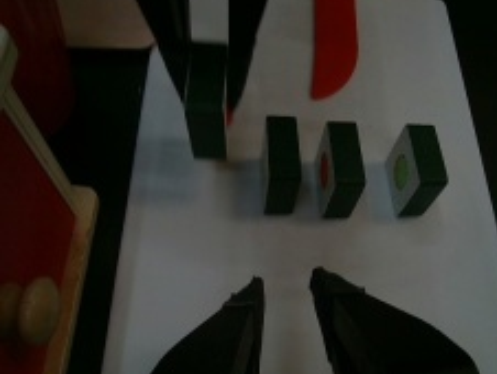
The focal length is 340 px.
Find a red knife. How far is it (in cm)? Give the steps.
Pixel: (335, 62)
Endpoints: (315, 23), (355, 25)
Apparent span = sqrt((355 - 315)^2 + (25 - 23)^2) = 40 px
Actual span: about 3.7 cm
Depth = focal length * actual span / apparent span = 340 * 3.7 / 40 = 31.4 cm
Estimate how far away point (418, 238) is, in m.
0.248
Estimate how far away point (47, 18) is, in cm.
20.1
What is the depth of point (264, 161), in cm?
22.3
